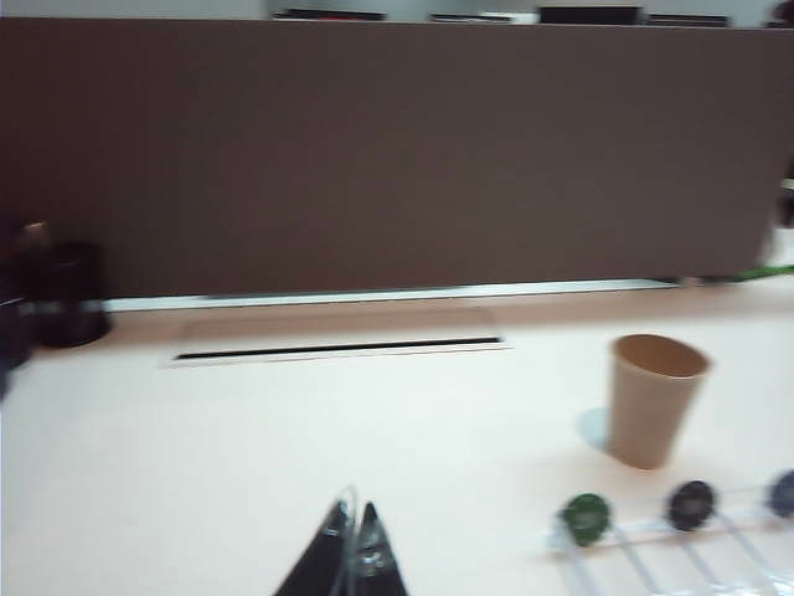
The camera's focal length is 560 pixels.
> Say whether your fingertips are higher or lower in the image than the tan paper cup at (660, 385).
The fingertips are lower in the image.
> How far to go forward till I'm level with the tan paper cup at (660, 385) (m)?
Roughly 0.274 m.
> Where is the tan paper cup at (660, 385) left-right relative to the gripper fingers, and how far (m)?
Probably 0.195 m right.
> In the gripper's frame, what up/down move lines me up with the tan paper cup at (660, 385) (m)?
Shift 0.180 m down.
